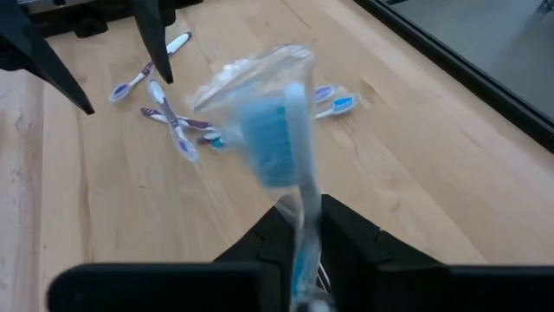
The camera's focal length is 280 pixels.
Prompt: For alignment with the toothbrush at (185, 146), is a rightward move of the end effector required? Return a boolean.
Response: false

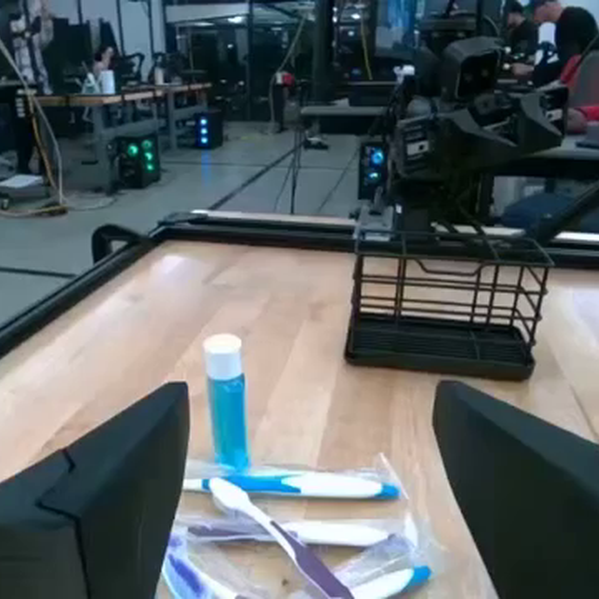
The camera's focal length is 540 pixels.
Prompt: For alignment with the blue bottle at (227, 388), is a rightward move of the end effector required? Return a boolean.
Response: false

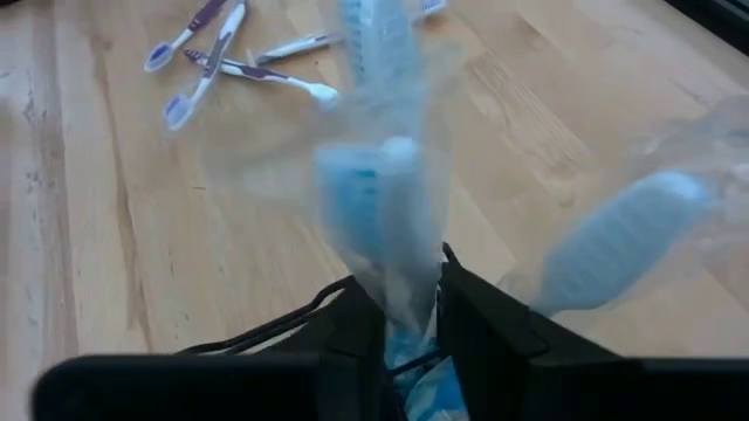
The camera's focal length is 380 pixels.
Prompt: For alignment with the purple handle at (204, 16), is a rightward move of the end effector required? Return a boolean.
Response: false

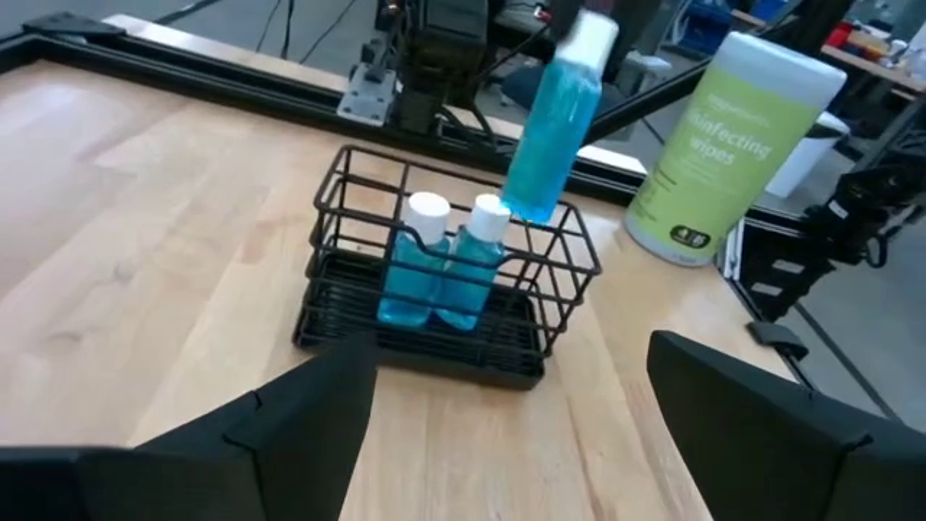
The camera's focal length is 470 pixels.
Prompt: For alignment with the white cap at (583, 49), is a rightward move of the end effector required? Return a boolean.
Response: true

